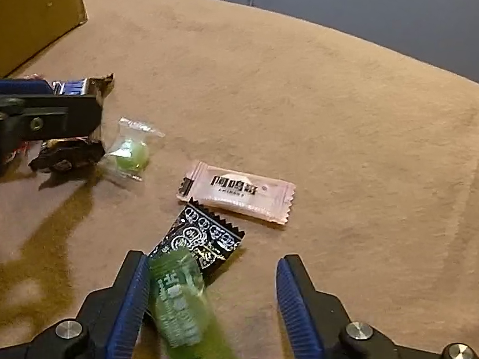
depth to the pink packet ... 15.4 centimeters
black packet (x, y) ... 202,241
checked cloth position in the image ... Not in frame
